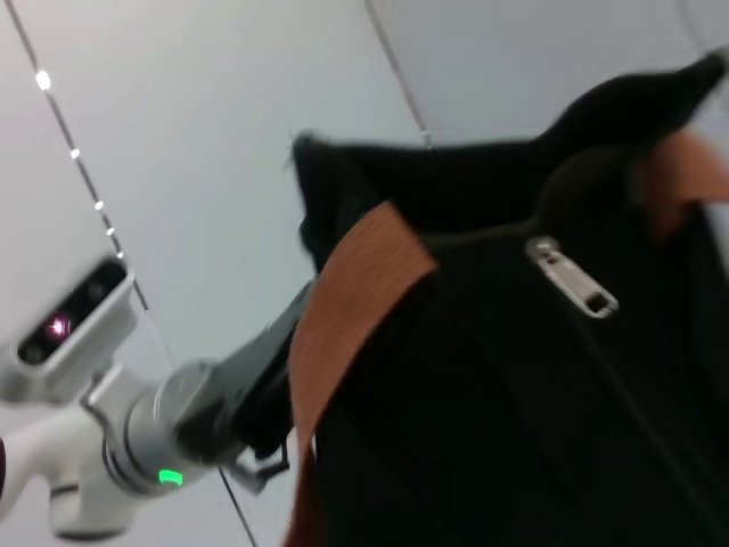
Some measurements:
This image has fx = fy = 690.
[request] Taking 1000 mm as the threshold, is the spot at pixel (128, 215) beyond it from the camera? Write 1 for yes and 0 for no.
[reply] 0
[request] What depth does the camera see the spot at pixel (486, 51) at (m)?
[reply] About 0.748 m.
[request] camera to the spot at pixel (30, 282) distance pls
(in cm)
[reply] About 70.1 cm.
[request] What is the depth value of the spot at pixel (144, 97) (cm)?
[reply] About 77.1 cm.
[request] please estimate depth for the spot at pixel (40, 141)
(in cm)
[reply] About 72.4 cm.
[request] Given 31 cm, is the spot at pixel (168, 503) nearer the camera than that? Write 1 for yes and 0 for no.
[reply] 0
